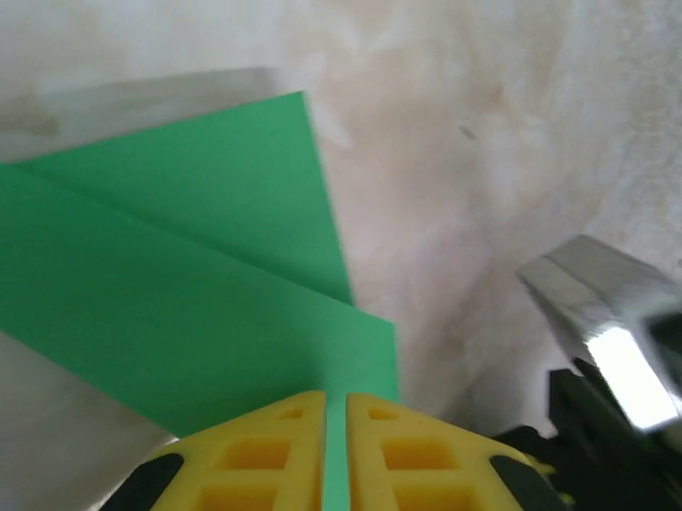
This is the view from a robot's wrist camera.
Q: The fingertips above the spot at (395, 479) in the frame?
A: Yes.
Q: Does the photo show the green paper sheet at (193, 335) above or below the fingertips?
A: The green paper sheet at (193, 335) appears above the fingertips in the photo.
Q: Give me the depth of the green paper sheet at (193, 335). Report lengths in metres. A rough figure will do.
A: Roughly 0.09 metres from the viewpoint.
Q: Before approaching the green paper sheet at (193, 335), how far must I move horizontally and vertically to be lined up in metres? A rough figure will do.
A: 0.03 metres left and 0.02 metres up, then it's aligned.
